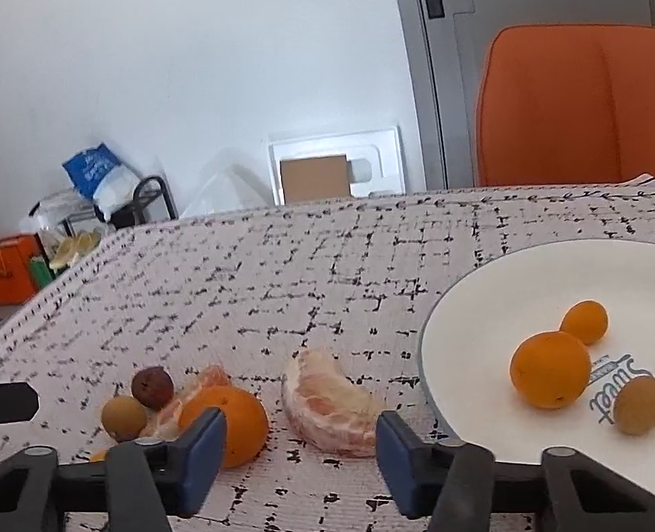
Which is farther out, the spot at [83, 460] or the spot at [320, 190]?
the spot at [320, 190]

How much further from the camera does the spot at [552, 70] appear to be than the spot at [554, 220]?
10.3in

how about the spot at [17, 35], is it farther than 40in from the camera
yep

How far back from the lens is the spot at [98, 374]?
12.5in

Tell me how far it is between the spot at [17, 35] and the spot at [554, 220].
88.9in

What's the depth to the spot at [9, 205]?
85.9in

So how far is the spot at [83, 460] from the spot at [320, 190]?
62.2in

